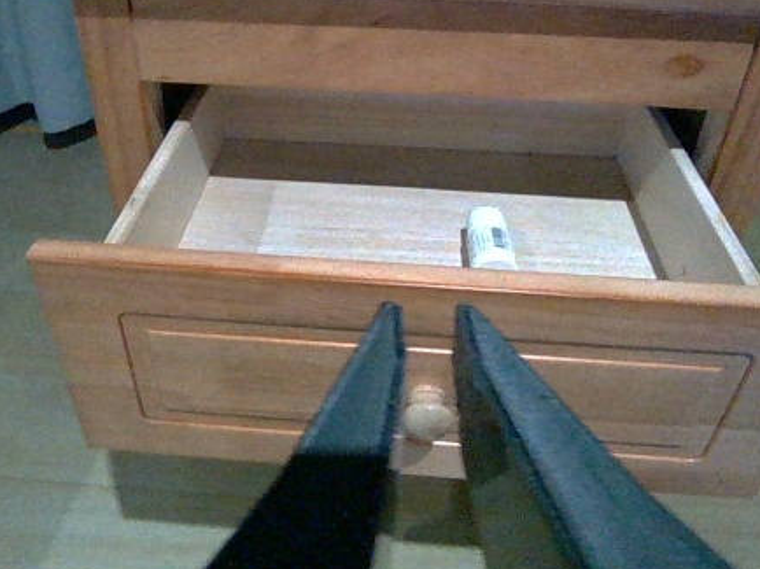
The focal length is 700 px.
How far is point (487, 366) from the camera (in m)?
0.084
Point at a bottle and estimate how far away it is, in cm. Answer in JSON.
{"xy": [487, 233], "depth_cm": 46.3}
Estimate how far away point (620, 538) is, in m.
0.060
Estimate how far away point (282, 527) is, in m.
0.060
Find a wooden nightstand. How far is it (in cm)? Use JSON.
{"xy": [417, 51], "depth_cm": 42.0}
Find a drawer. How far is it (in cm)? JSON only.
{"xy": [284, 212], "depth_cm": 51.5}
